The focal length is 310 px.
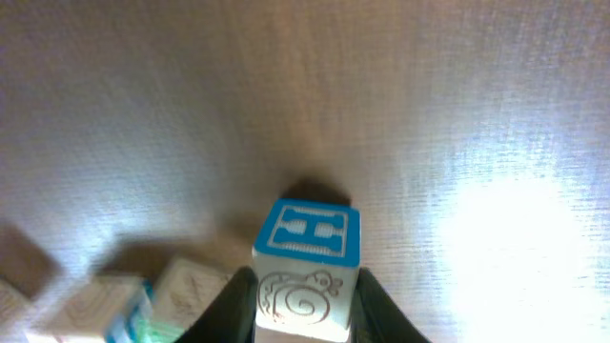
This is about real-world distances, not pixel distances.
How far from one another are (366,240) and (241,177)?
5.1 centimetres

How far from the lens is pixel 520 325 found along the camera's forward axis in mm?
127

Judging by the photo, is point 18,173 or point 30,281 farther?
point 30,281

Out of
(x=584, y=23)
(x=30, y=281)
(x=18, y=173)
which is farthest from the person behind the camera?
(x=30, y=281)

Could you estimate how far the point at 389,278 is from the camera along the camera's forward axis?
0.122 m

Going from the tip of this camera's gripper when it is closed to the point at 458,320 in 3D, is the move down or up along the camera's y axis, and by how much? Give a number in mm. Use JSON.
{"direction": "down", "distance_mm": 28}

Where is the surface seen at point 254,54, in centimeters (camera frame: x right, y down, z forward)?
(-1.4, -3.4, 9.0)

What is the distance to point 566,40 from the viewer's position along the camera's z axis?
0.269 feet

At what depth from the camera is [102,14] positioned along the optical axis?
0.089m

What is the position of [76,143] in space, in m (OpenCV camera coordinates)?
(-0.079, -0.009, 0.107)

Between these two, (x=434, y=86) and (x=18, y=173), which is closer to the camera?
(x=434, y=86)

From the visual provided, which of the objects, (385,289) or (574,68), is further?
(385,289)

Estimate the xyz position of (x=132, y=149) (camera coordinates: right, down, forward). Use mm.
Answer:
(-59, -7, 106)

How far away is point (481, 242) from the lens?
111 millimetres

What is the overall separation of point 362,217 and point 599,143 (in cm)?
7.5

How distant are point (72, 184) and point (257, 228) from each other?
0.071 metres

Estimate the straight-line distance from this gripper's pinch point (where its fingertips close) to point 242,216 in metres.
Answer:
0.034

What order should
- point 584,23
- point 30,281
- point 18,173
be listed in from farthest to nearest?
point 30,281 > point 18,173 > point 584,23

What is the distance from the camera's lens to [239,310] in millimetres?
72

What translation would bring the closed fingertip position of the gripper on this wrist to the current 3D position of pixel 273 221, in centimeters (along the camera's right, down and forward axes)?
(-0.9, -1.9, 0.2)

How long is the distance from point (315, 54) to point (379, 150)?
0.117 feet

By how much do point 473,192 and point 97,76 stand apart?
0.418 ft

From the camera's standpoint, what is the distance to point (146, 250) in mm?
126

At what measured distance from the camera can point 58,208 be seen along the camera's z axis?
0.395ft

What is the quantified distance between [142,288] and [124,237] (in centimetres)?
2.3

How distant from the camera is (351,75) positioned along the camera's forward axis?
9.0 centimetres

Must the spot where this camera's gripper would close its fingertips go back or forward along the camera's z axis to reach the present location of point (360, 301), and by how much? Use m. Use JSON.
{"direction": "back", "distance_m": 0.017}
